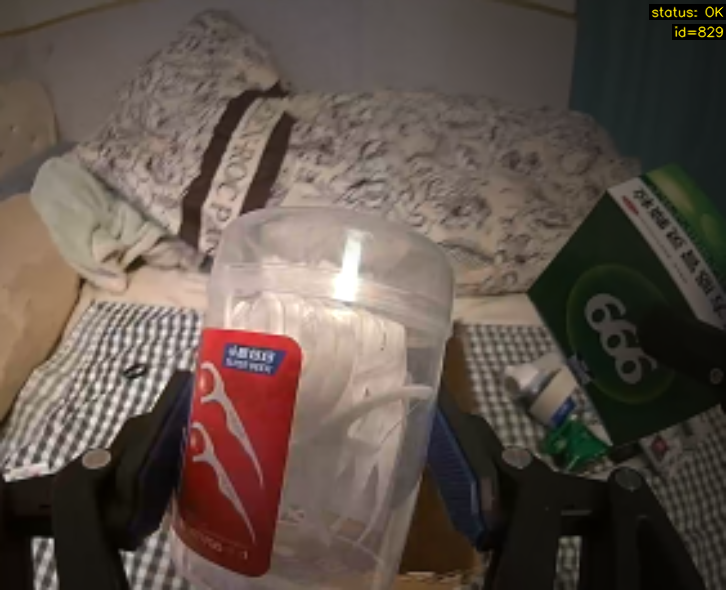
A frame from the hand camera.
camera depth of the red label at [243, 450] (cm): 7
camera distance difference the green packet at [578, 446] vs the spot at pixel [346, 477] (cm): 36
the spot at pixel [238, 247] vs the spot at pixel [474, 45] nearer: spot at pixel [238, 247]
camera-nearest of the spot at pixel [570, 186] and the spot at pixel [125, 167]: spot at pixel [125, 167]
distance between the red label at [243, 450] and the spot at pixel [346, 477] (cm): 2
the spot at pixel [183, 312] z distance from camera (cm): 62
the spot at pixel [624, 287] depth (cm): 13
